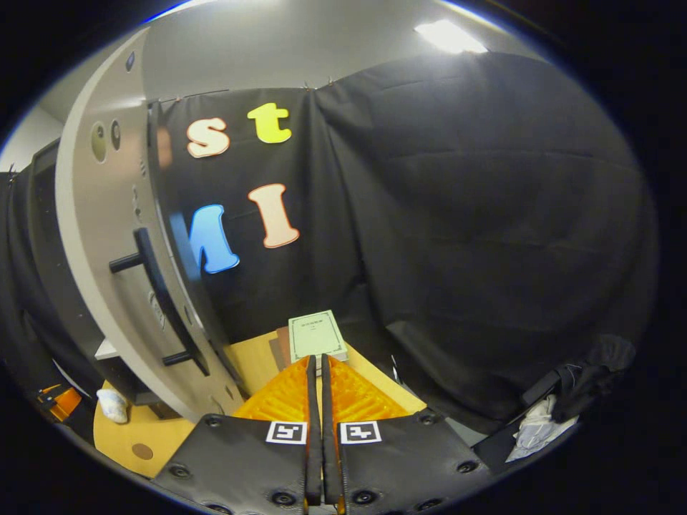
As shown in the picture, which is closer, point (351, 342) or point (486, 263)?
point (486, 263)

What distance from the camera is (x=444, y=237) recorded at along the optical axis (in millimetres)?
812

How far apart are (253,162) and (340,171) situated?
42.0 cm

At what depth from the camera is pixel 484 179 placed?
0.630 metres

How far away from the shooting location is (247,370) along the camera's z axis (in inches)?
27.48

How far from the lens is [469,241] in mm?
741

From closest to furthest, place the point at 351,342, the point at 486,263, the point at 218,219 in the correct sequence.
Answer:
the point at 486,263, the point at 218,219, the point at 351,342

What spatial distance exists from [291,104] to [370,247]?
97.3 cm

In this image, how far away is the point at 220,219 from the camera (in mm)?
833

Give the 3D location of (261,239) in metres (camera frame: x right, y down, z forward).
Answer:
(-0.354, -0.088, 0.950)

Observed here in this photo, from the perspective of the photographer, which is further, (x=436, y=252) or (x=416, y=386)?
(x=416, y=386)

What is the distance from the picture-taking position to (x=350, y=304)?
3.865ft

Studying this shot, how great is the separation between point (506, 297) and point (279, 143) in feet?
4.011

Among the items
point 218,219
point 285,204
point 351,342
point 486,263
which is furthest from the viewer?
point 351,342

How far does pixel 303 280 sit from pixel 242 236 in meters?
0.374

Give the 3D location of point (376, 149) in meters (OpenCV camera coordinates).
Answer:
(0.154, -0.528, 0.895)

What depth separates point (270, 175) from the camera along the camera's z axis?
3.112 feet

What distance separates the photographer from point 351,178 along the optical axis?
1.026m

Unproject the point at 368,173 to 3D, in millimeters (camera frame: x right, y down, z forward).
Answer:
(119, -428, 973)

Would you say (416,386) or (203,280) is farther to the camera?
(416,386)

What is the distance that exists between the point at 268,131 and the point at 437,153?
0.774 meters

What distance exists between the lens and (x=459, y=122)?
1.986ft

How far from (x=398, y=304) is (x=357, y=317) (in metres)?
0.264
